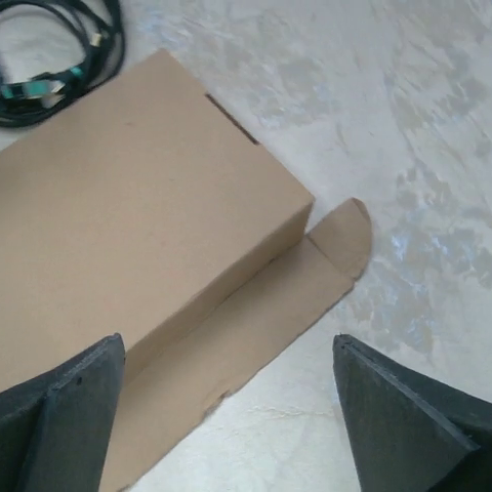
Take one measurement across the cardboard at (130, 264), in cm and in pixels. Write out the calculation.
Actual size ≈ 24.8 cm
Edge pixels: (20, 139), (239, 387)
Size in the image = √((239 - 20)² + (387 - 139)²) = 331 px
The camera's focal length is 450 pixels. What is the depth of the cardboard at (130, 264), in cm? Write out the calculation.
Depth = focal length × actual size / size in the image = 450 × 24.8 / 331 = 33.7 cm
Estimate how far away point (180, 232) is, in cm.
30.8
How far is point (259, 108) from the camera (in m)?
0.42
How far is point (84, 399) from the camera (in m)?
0.11
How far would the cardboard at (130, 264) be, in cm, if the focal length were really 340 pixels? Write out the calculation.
Depth = focal length × actual size / size in the image = 340 × 24.8 / 331 = 25.5 cm
